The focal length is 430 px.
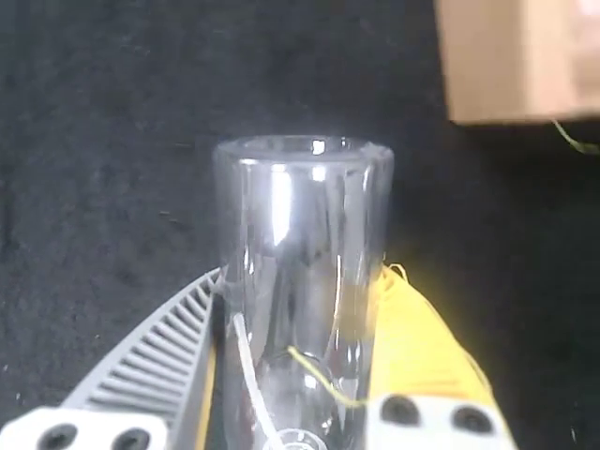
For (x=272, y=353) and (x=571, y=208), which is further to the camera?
(x=571, y=208)

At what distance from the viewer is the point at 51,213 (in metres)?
0.15

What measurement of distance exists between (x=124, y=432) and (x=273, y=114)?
0.335 feet

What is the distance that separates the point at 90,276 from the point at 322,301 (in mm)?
97

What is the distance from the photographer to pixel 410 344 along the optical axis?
9.8 centimetres

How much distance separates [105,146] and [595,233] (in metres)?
0.17

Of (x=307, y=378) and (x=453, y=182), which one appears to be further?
(x=453, y=182)

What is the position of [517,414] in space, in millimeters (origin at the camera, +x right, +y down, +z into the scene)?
(83, 71, 155)

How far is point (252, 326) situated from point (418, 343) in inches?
1.53

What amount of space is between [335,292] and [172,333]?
39 mm

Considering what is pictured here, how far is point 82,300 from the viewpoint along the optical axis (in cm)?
15.5

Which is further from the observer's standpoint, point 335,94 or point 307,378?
point 335,94

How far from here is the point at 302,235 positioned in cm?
9.4

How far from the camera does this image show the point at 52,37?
0.460ft

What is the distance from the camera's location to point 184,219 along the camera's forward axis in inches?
5.84

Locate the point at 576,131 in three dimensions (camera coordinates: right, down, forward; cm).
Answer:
(9.2, -2.9, 13.7)

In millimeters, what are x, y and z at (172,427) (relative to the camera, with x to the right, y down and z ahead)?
(-21, 37, 77)

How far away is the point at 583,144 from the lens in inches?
5.42

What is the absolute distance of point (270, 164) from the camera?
0.09 m

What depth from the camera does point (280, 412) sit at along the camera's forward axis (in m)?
0.10

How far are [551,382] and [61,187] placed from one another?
0.19m
